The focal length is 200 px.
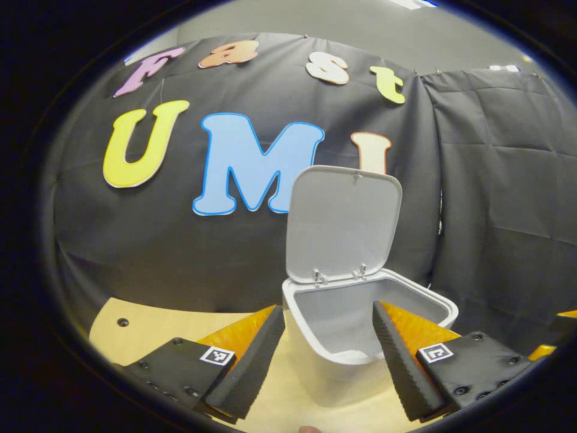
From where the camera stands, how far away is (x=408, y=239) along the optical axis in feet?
2.457

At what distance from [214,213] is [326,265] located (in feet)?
1.238

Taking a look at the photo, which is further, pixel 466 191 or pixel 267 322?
pixel 466 191

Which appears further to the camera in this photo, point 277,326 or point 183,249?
point 183,249

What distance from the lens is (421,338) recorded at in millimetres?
66

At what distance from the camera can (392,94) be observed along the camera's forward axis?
70.5 cm

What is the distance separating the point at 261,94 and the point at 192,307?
2.834ft

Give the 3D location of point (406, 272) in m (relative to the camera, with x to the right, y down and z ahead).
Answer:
(0.566, 0.317, 0.775)

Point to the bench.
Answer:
(139, 328)

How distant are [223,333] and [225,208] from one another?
500 mm

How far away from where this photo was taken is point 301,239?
312mm

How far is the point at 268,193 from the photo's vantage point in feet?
1.962

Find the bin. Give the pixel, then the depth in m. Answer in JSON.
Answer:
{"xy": [362, 342], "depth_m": 0.362}

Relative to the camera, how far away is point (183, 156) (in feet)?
1.629

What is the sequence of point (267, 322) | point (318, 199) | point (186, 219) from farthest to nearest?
point (186, 219) → point (318, 199) → point (267, 322)

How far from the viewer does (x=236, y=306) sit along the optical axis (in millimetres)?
615

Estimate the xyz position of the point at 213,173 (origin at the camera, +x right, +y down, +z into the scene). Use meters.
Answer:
(-0.225, -0.142, 0.529)

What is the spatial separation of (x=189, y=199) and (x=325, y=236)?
0.424 meters

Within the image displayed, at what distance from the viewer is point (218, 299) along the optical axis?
1.934 ft
